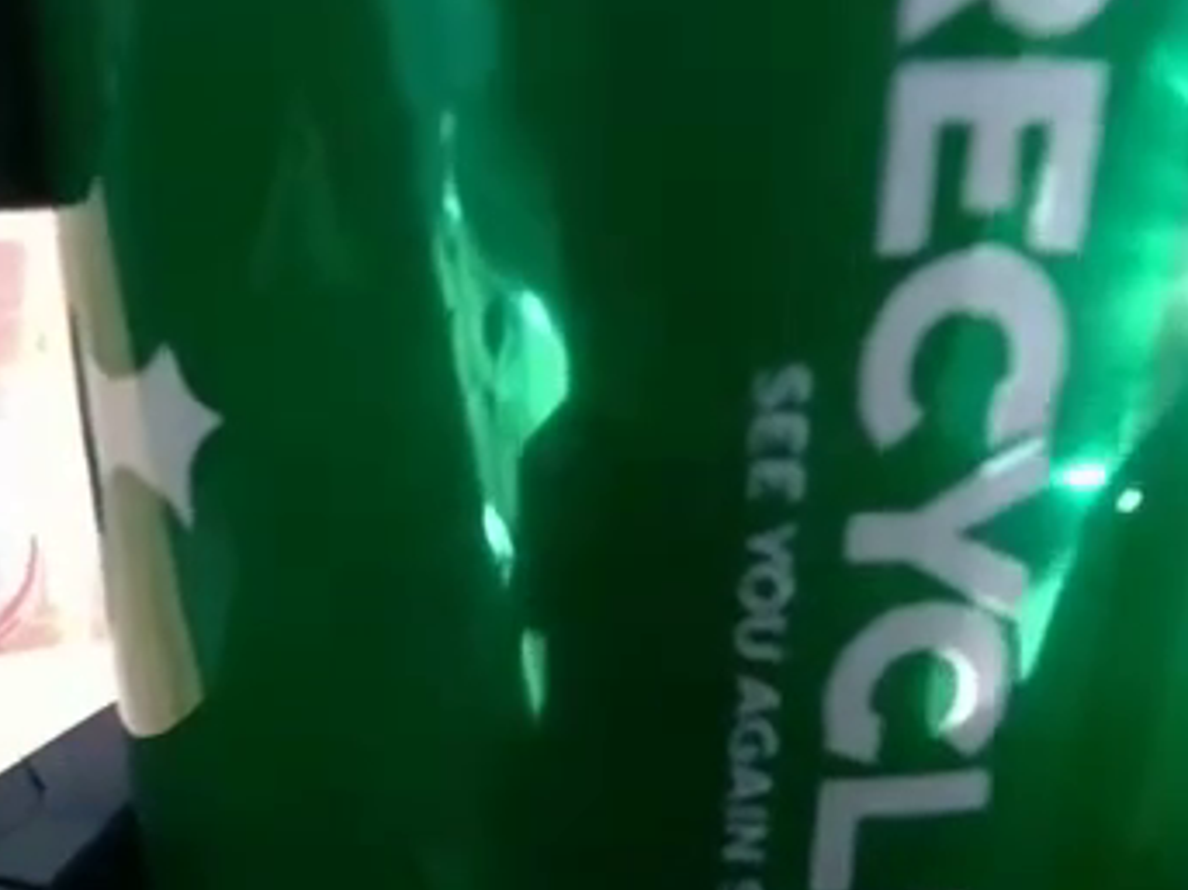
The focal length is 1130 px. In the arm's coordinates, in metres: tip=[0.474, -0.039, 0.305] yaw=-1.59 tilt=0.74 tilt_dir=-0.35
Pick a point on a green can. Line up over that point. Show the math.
Green can: pixel (739, 226)
Where the gripper would land: (623, 666)
Gap right in the picture ≈ -0.021 m, after correcting for the viewing angle (in raw pixels, the point is right of the landing spot)
Gap up in the picture ≈ 0.007 m
Picture right, in the arm's axes = (cos(yaw), sin(yaw)) = (cos(-1.59), sin(-1.59)) = (-0.019, -1.000)
Picture up, in the arm's axes = (-sin(yaw), cos(yaw)) = (1.000, -0.019)
Move = gap right × picture right + gap up × picture up = -0.021 × (-0.019, -1.000) + 0.007 × (1.000, -0.019) = (0.007, 0.021) m
New position = tip + move = (0.474, -0.039) + (0.007, 0.021) = (0.481, -0.018) m
Length of the move = √(0.007² + 0.021²) = 0.022 m
Already lined up (within 0.02 m)? 0.022 ≥ 0.02, so no
